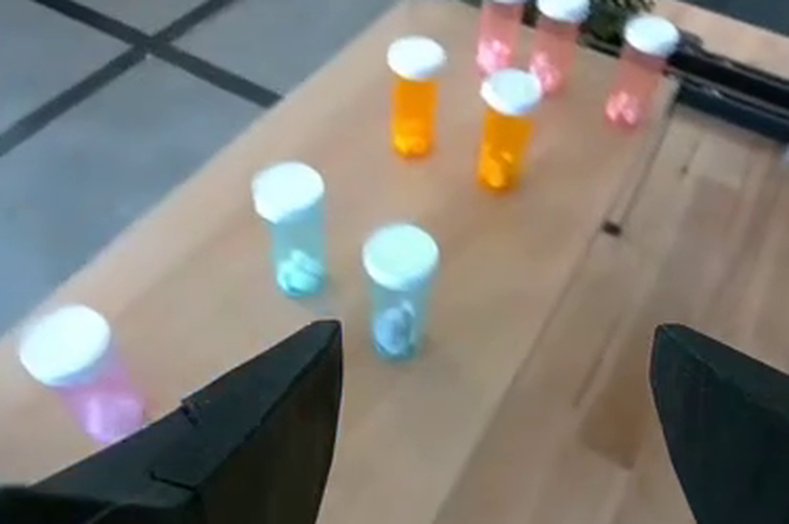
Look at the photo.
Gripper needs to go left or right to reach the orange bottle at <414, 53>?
To grasp the orange bottle at <414, 53>, the jaws have to slide left.
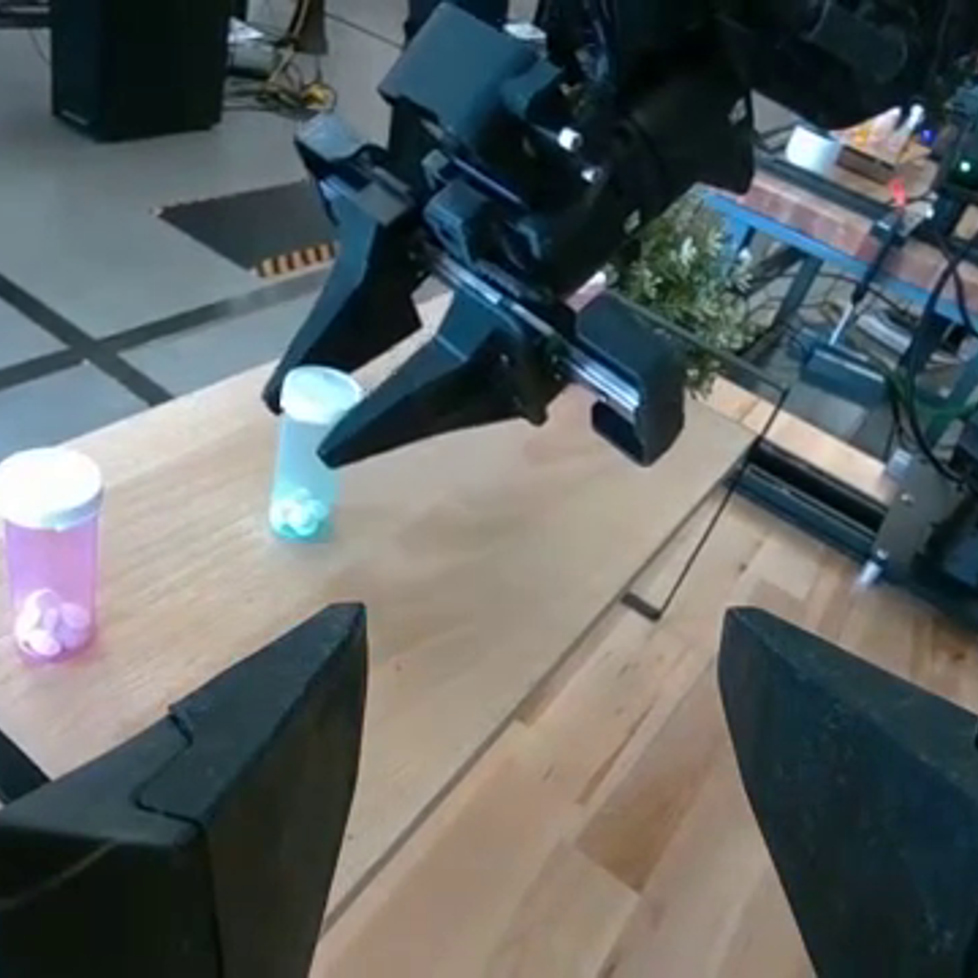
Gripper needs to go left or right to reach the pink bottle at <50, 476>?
To grasp the pink bottle at <50, 476>, the jaws have to slide left.
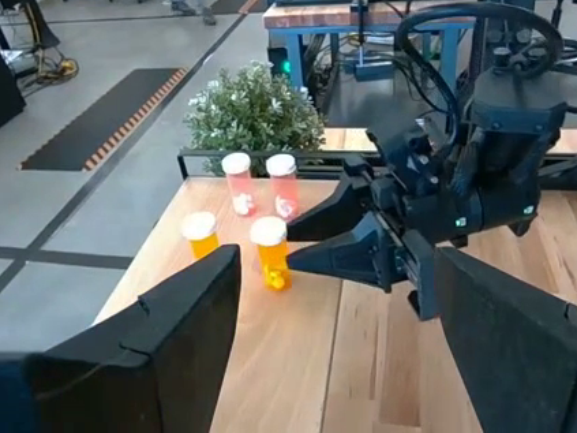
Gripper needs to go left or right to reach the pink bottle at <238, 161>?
To grasp the pink bottle at <238, 161>, the jaws have to slide left.
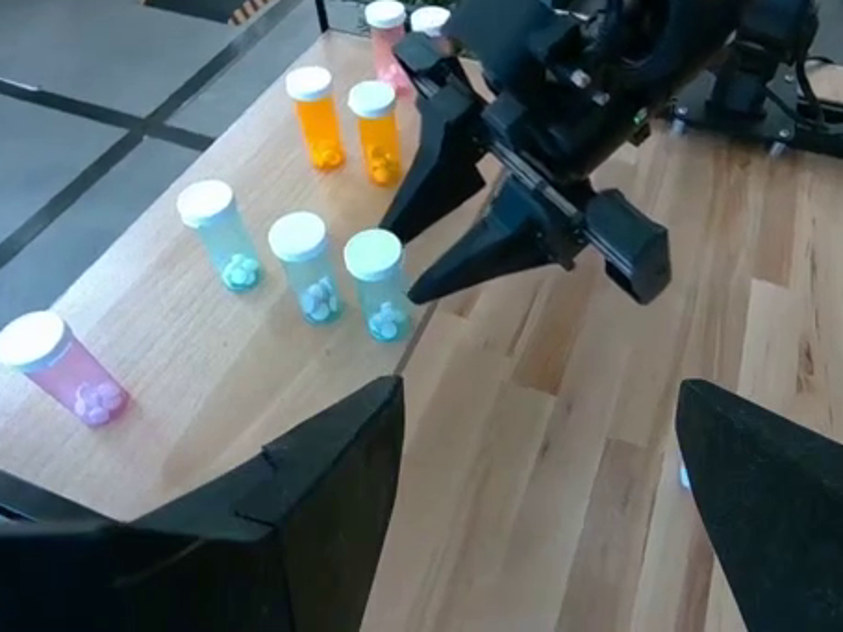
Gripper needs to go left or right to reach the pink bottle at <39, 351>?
To grasp the pink bottle at <39, 351>, the jaws have to slide left.
